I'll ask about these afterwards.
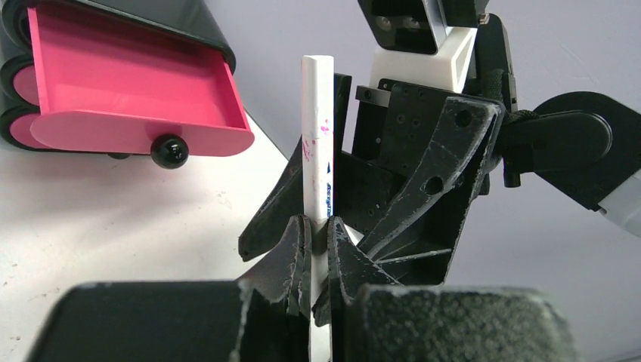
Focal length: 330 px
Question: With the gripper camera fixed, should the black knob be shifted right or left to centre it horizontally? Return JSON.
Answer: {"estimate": "right"}

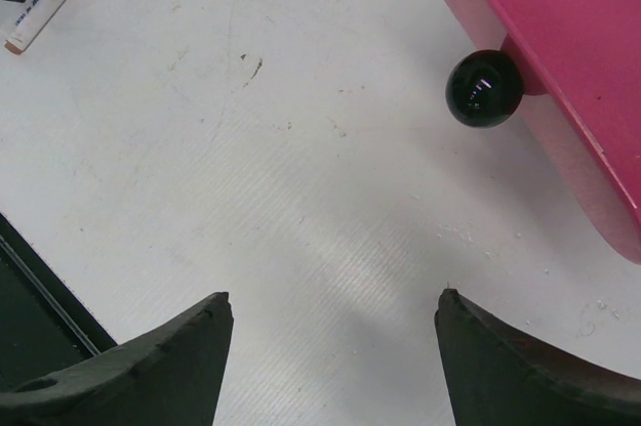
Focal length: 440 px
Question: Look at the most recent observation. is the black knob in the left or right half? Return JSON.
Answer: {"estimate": "right"}

